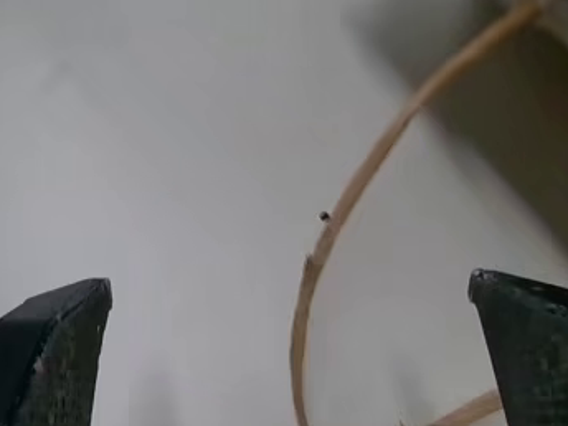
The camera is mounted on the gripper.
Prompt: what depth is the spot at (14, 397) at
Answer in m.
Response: 0.063 m

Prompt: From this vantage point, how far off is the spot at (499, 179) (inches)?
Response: 8.6 in

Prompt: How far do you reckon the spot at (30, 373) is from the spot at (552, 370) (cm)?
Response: 6.1 cm

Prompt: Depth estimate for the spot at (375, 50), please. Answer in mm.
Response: 239 mm

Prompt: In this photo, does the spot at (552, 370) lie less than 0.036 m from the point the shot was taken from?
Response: nope

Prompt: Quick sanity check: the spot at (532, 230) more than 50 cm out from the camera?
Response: nope

